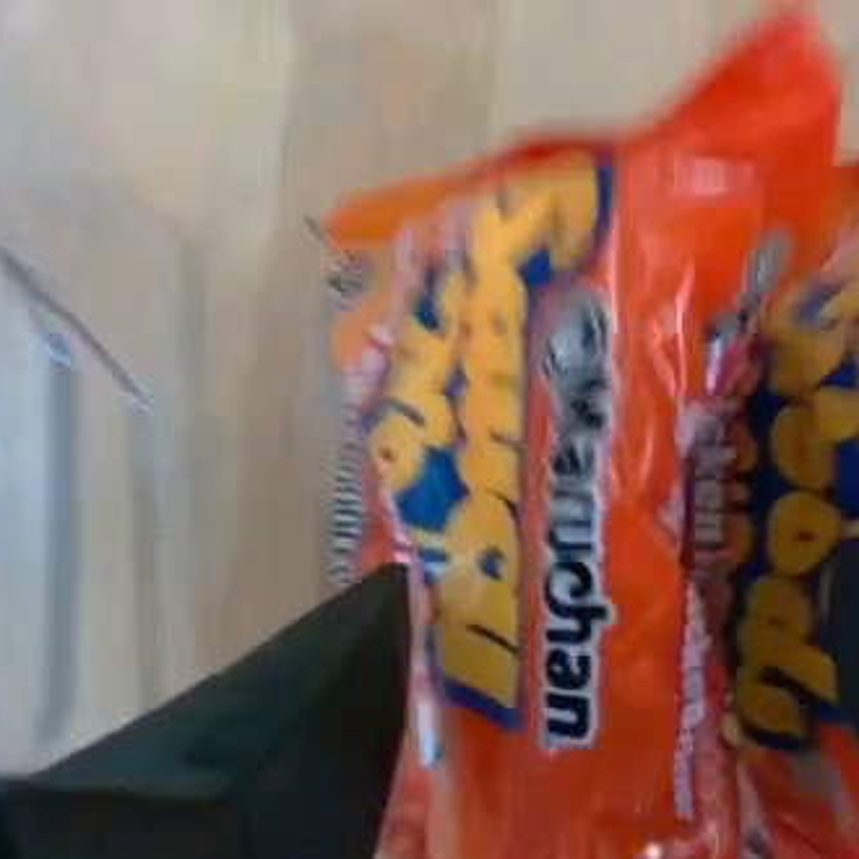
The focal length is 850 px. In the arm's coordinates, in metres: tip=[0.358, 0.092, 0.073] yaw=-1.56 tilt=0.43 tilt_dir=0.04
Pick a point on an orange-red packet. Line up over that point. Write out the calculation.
Orange-red packet: pixel (529, 521)
Going straight down, the gripper lands at: (607, 616)
Gap right in the image ≈ -0.010 m
Gap up in the image ≈ 0.012 m
Image right, in the arm's axes = (cos(yaw), sin(yaw)) = (cos(-1.56), sin(-1.56)) = (0.011, -1.000)
Image up, in the arm's axes = (-sin(yaw), cos(yaw)) = (1.000, 0.011)
Move = gap right × image right + gap up × image up = -0.010 × (0.011, -1.000) + 0.012 × (1.000, 0.011) = (0.012, 0.010) m
Target = tip + move = (0.358, 0.092) + (0.012, 0.010) = (0.370, 0.102) m
Length of the move = √(0.012² + 0.010²) = 0.016 m
Already lined up (within 0.02 m)? 0.016 < 0.02, so yes
